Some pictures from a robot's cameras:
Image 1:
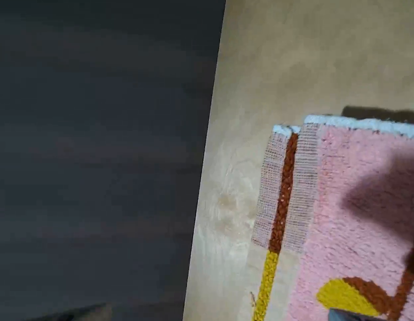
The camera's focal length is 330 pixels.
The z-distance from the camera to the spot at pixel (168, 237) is 988 mm.
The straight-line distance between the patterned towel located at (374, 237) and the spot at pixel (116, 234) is 838 mm.
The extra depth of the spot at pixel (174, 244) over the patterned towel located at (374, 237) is 843 mm.
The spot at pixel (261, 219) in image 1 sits 237 mm from the camera.
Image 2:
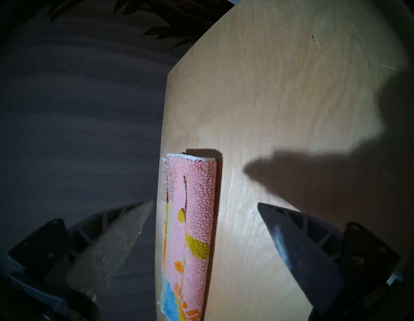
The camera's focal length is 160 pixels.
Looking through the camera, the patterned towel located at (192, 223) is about 200 mm away.
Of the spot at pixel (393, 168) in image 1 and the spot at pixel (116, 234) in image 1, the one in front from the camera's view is the spot at pixel (393, 168) in image 1.
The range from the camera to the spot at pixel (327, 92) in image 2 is 102 mm.
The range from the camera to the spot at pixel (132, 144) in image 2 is 874 mm.
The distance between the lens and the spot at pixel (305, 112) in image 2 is 117 mm.
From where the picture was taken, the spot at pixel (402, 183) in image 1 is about 143 mm away.
